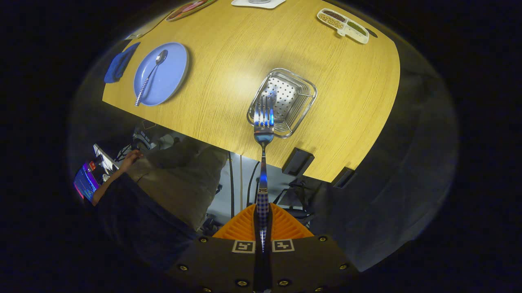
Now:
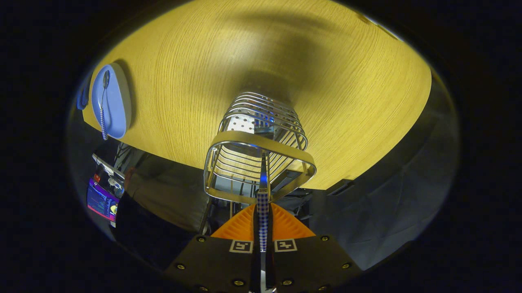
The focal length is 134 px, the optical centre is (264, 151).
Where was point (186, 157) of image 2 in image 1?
[210, 133]
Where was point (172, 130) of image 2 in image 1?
[209, 105]
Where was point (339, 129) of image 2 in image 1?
[331, 110]
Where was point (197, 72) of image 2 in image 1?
[244, 66]
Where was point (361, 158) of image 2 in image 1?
[355, 141]
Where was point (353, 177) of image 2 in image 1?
[354, 165]
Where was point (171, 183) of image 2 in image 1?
[178, 175]
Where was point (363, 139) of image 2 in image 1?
[352, 121]
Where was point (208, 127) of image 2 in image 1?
[241, 104]
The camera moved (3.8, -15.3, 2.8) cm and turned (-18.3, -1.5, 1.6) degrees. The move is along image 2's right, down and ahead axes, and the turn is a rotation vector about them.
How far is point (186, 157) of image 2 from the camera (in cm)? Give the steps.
Same point in image 1: (210, 133)
Lens distortion: too large to triangulate
Depth by eye ≈ 24.7 cm
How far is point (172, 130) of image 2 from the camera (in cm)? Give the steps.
Same point in image 1: (209, 105)
Lens distortion: too large to triangulate
Depth by eye ≈ 19.2 cm
